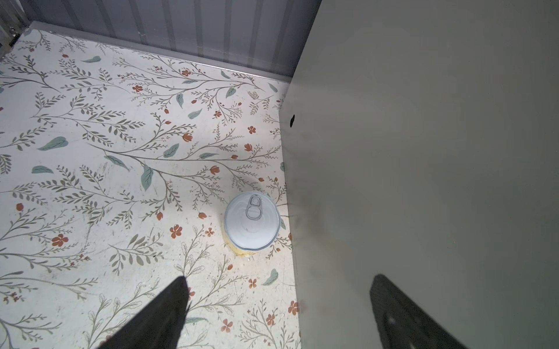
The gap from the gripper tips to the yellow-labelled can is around 16.5 centimeters.
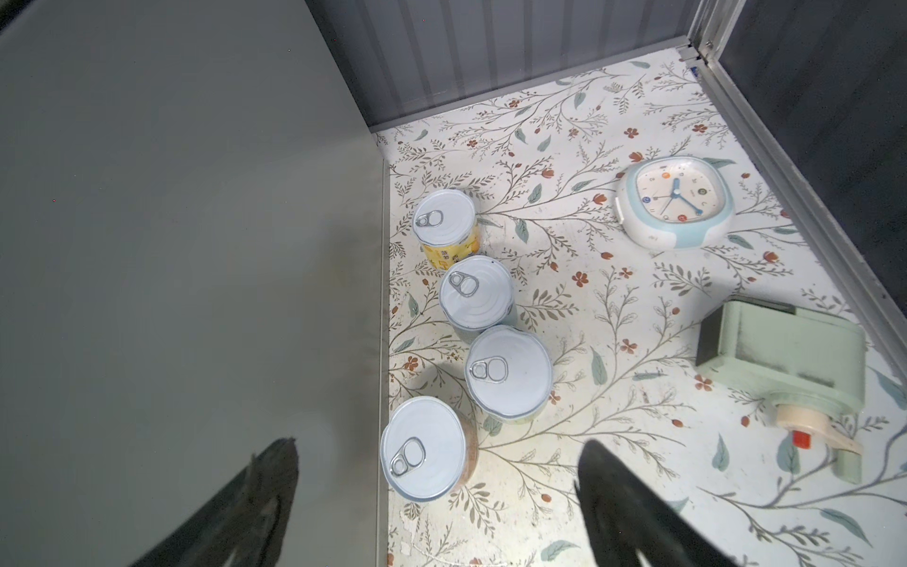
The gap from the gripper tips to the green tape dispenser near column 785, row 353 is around 29.2 centimeters.
